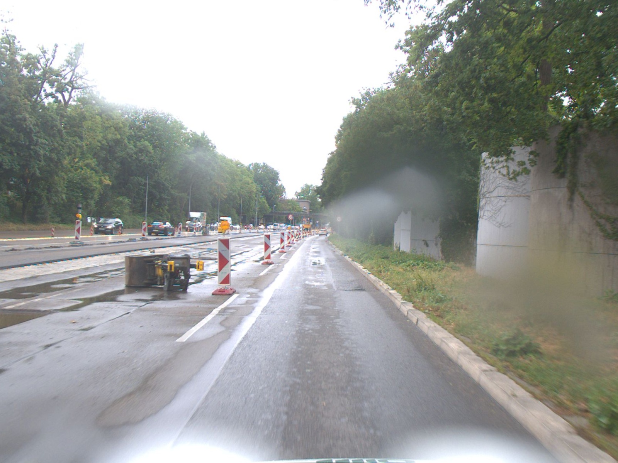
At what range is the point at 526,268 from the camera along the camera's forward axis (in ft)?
62.7

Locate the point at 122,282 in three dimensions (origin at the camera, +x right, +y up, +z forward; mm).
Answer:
(-4817, -1252, 16354)

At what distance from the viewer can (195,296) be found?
14.1m

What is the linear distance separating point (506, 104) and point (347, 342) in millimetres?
8942

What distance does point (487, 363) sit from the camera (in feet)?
21.9

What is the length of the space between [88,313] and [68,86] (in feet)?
176

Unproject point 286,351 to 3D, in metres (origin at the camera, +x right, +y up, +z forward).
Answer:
(-0.28, -1.45, 7.95)

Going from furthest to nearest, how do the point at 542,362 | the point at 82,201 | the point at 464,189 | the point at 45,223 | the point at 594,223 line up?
the point at 82,201 > the point at 45,223 > the point at 464,189 > the point at 594,223 > the point at 542,362

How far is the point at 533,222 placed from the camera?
16689 millimetres

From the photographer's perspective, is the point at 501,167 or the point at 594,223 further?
the point at 501,167

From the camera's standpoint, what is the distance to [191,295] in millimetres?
13885

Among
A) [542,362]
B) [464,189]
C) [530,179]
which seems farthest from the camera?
[464,189]

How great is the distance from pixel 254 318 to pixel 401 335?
2.67 metres

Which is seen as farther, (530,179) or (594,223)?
(530,179)

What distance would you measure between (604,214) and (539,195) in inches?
86.2

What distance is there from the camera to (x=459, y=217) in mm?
27879

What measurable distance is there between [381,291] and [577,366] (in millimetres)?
9638

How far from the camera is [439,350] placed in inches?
321

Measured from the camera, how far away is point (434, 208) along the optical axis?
26701 millimetres

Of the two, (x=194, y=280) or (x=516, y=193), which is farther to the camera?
(x=516, y=193)

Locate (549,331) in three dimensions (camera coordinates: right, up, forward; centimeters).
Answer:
(340, -135, 871)

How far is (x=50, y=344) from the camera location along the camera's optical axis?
316 inches

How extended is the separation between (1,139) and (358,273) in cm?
3386
